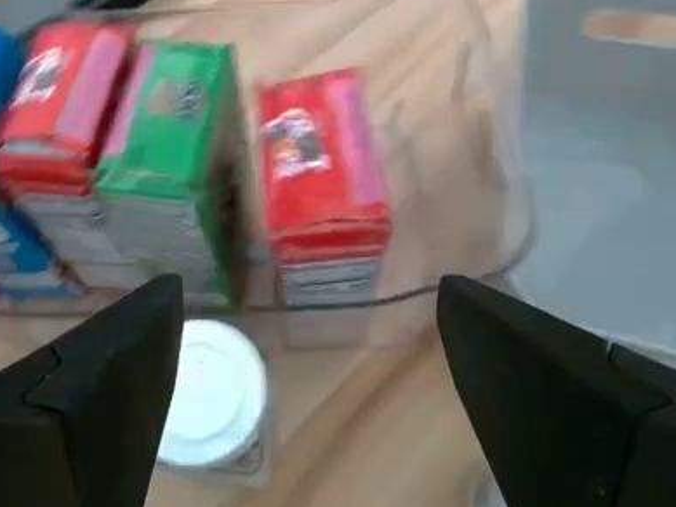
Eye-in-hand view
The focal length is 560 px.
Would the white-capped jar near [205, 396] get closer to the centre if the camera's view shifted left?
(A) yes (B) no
(A)
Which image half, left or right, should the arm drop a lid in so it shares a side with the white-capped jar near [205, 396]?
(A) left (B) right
(A)
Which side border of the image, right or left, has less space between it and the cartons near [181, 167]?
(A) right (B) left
(B)
